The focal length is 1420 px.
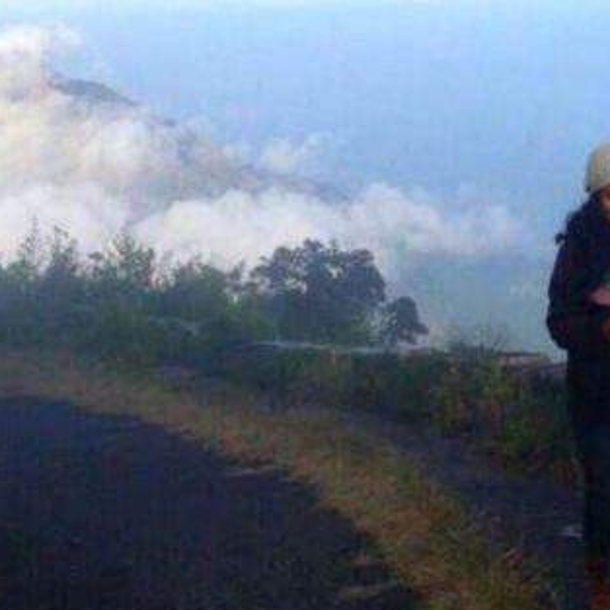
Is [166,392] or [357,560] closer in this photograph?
[357,560]

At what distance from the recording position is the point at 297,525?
8.02 meters

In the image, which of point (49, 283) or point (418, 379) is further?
point (49, 283)

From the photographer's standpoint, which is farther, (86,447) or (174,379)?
(174,379)

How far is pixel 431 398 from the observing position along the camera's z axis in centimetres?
1096

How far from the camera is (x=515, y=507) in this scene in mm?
8022

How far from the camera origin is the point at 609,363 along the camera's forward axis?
562cm

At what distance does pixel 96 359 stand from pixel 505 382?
7155 millimetres

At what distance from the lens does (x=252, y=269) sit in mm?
21826

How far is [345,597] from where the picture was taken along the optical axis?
6.48m

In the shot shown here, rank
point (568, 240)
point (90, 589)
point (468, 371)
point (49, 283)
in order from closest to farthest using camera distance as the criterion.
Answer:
point (568, 240), point (90, 589), point (468, 371), point (49, 283)

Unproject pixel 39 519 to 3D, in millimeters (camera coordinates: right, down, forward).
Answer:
(-1581, 1277, 8720)

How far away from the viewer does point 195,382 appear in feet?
47.1

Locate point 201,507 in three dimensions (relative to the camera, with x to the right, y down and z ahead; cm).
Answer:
(-62, 122, 875)

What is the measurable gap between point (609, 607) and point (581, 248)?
1492mm

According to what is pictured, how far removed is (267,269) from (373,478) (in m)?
12.6

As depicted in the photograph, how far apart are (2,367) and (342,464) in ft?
28.3

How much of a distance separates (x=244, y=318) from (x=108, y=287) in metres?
2.98

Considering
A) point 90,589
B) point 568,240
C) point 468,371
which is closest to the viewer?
point 568,240

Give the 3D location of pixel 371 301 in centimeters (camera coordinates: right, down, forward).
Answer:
(96, -6, 2062)

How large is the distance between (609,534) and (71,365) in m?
11.4

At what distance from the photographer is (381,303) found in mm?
20836

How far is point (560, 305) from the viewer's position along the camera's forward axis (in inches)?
222
